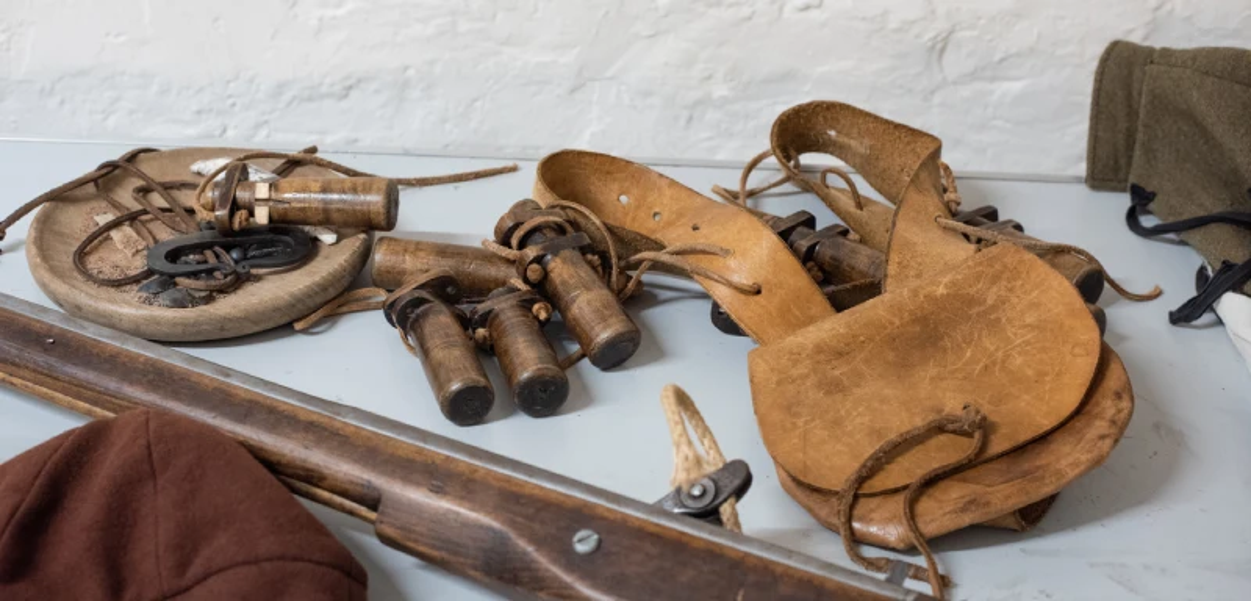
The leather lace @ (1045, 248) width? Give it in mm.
I'd put it at 5 millimetres.
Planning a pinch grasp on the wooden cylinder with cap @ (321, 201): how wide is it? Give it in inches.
Around 1.0 inches across.
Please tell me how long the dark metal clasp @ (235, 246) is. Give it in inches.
Estimated 3.6 inches.
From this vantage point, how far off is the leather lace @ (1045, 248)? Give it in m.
That's 0.971 metres.
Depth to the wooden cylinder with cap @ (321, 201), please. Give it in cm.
It's about 99.9 centimetres away.
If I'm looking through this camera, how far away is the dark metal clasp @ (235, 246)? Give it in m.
It's about 1.002 metres away.
